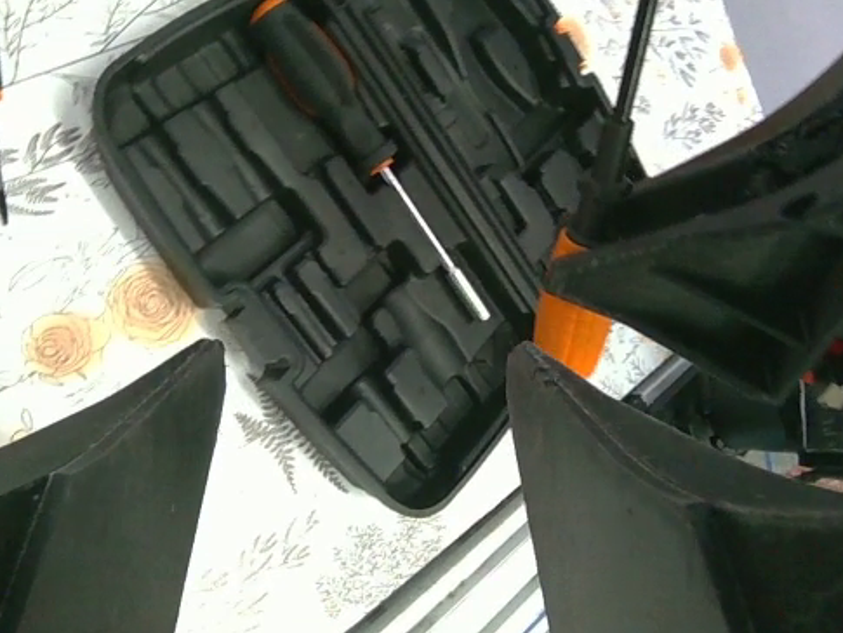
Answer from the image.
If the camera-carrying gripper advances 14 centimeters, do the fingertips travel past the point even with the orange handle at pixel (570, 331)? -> Yes.
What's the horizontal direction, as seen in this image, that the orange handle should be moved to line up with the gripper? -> Left.
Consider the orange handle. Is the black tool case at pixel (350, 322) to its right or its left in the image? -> Left.
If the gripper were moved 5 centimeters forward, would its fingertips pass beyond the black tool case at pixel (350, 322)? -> No.
